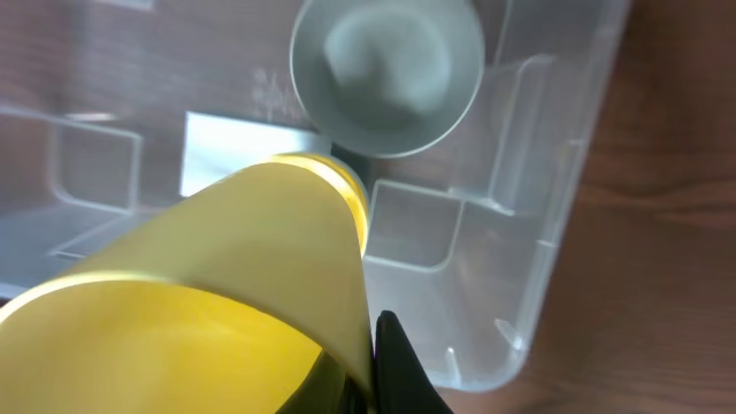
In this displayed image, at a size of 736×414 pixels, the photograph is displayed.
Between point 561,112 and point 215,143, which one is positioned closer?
point 561,112

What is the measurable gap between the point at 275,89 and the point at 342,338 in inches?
10.50

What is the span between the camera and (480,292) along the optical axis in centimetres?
32.9

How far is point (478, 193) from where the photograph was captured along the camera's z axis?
1.026 feet

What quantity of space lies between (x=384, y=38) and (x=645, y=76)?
20.8 centimetres

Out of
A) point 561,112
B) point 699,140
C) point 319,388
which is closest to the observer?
point 319,388

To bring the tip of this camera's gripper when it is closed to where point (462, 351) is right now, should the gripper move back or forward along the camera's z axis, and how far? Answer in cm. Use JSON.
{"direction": "forward", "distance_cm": 13.0}

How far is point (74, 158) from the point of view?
0.32m

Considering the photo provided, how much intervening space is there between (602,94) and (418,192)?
165 millimetres

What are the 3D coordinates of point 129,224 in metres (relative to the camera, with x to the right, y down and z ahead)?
(-0.209, 0.017, 0.329)

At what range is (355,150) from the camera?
24.5cm

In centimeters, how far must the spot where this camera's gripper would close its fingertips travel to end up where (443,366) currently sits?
14.3

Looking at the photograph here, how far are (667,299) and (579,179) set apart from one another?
0.446 feet

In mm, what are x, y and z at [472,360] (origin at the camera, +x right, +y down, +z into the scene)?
(62, 89, 214)

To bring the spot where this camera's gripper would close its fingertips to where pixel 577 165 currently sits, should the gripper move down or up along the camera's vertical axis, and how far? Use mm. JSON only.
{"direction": "up", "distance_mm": 54}

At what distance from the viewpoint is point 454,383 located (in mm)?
202

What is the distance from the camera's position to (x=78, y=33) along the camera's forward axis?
30.4 centimetres

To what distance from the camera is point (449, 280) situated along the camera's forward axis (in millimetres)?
328

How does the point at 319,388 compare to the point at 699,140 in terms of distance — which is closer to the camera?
the point at 319,388

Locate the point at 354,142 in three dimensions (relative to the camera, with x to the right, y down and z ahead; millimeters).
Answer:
(-7, -44, 257)

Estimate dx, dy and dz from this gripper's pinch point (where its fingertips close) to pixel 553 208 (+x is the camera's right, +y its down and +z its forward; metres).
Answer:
(0.093, -0.033, 0.088)

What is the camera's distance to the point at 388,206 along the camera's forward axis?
1.038 feet

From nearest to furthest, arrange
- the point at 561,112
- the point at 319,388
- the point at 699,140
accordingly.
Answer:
the point at 319,388
the point at 561,112
the point at 699,140

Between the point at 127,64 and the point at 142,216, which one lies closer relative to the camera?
the point at 127,64

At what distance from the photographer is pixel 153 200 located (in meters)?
0.32

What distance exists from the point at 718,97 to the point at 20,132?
0.58 metres

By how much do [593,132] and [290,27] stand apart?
10.15 inches
